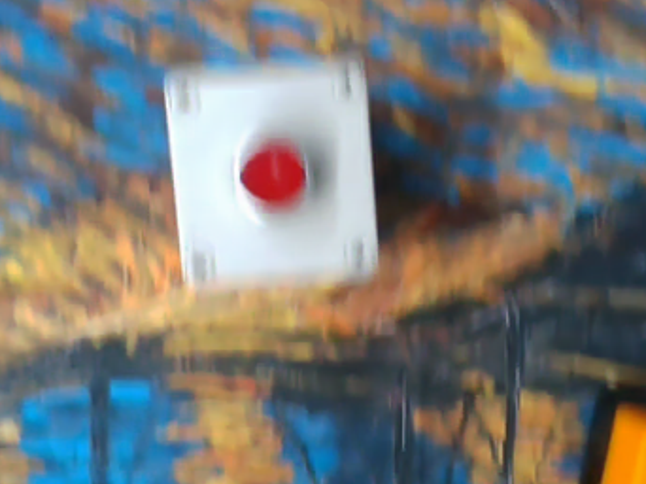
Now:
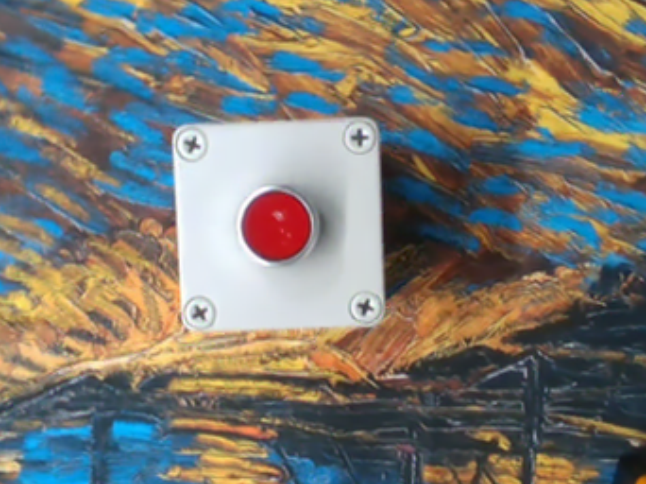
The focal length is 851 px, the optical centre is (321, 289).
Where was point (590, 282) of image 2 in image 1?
[565, 226]
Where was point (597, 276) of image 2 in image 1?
[572, 220]
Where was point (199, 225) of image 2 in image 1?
[196, 177]
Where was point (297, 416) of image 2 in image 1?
[290, 370]
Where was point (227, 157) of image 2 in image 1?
[221, 107]
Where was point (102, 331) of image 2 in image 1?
[95, 295]
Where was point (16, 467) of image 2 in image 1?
[15, 434]
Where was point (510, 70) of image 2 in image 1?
[483, 20]
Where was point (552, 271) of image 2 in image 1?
[529, 217]
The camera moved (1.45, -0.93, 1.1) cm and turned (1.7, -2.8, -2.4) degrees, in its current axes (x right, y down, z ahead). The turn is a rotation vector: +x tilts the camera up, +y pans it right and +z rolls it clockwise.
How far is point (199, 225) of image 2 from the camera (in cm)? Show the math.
Same point in image 1: (196, 177)
Lens distortion: small
With the camera's turn undone = (196, 177) rotated by (-1.7, 2.8, 2.4) degrees = (243, 199)
Parallax in x = 243 - 199 = 44 px
Pixels from centre = 243 - 321 = -78 px
Depth = (focal length × move right - pixels from centre × move ahead) / parallax = (851 × 1.45 - (-78) × 1.1) / 44 = (1233.95 - (-85.8)) / 44 = 1319.75 / 44 = 30.0 cm
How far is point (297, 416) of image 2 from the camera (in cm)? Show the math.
Same point in image 1: (290, 370)
Lens distortion: small
With the camera's turn undone = (290, 370) rotated by (-1.7, 2.8, 2.4) degrees = (328, 395)
Parallax in x = 328 - 297 = 31 px
Pixels from centre = 328 - 321 = 7 px
Depth = (focal length × move right - pixels from centre × move ahead) / parallax = (851 × 1.45 - 7 × 1.1) / 31 = (1233.95 - 7.7) / 31 = 1226.25 / 31 = 39.6 cm
